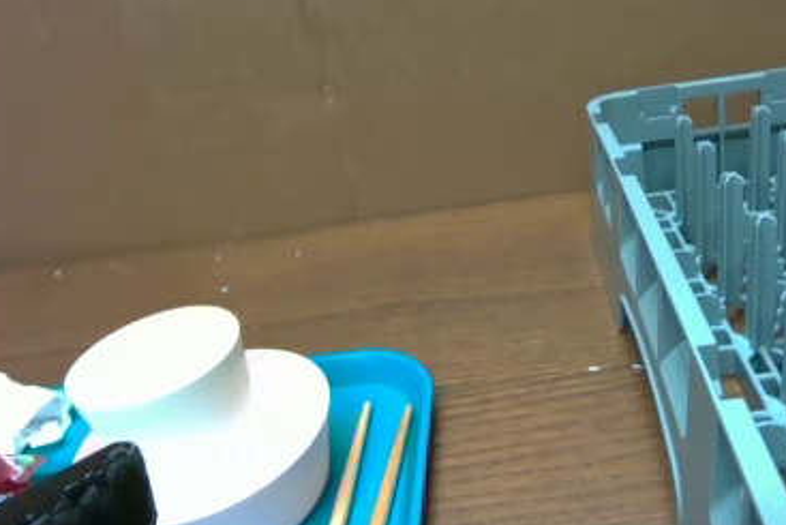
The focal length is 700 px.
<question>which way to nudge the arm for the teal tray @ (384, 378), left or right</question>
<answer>left</answer>
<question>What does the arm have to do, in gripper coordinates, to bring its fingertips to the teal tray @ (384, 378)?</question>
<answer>0.058 meters to the left; 0.180 meters down; 0.265 meters forward</answer>
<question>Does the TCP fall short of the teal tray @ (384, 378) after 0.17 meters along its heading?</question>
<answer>yes</answer>
